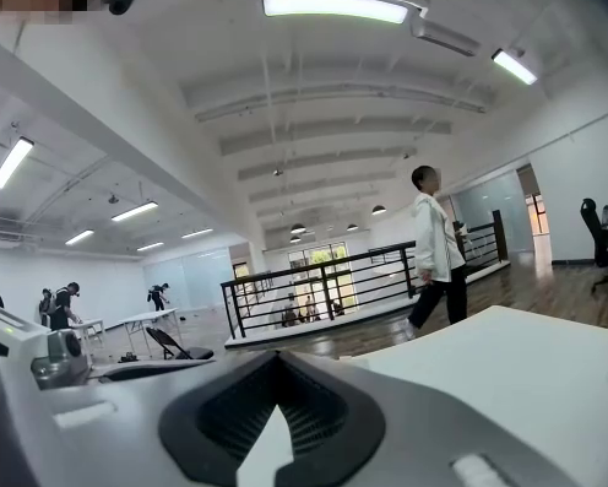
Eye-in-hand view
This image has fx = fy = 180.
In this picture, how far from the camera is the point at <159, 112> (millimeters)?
1248

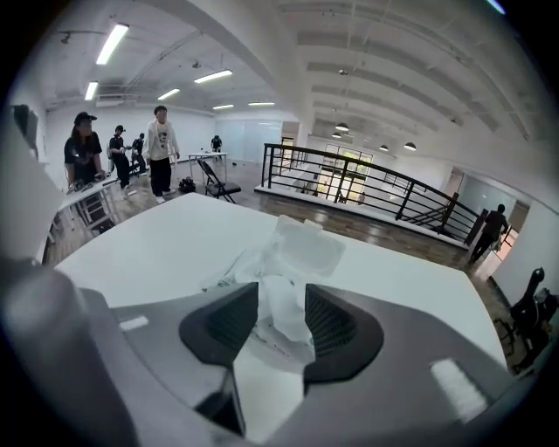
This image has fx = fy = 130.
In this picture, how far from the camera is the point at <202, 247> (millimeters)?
253

